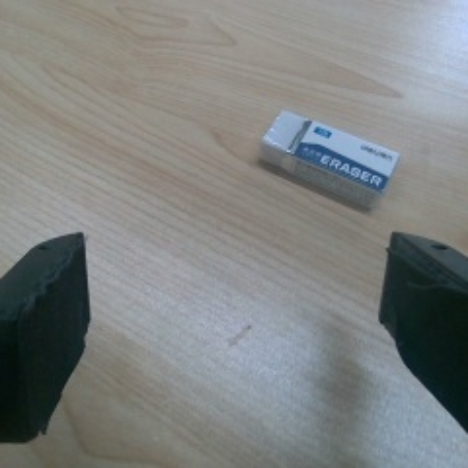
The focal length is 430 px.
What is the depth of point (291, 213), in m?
0.142
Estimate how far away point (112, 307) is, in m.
0.129
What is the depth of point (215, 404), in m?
0.115
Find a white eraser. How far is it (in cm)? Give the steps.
Location: (338, 160)
Endpoints: (265, 133), (388, 182)
Apparent size = sqrt((388 - 265)**2 + (182 - 133)**2) = 132 px
Real size ~ 4.3 cm
Distance from the camera = focal length * real size / apparent size = 430 * 4.3 / 132 = 14.0 cm
